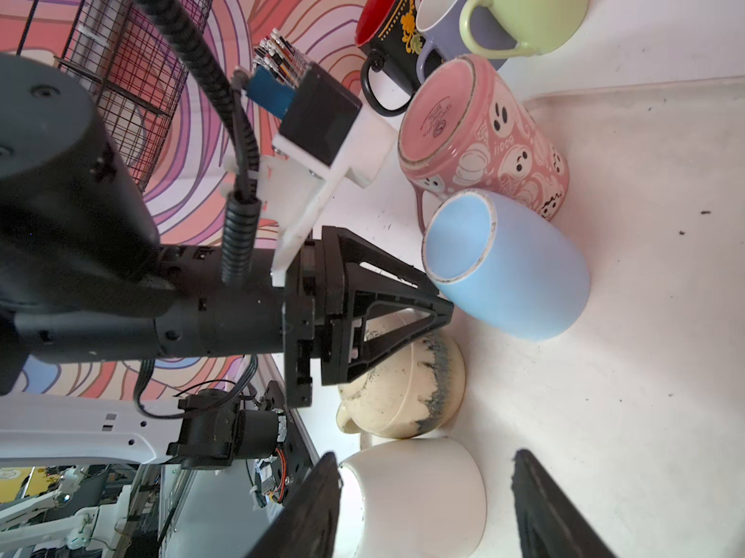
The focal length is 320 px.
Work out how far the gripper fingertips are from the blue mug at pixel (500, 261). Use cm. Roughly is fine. 11
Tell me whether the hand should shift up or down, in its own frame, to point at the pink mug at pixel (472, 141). up
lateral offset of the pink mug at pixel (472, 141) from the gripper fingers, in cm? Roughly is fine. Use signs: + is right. +3
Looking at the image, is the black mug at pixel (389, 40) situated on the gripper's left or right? left
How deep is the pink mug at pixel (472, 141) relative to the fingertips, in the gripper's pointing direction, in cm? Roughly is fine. 15
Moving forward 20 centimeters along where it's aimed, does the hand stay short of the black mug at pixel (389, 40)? Yes.
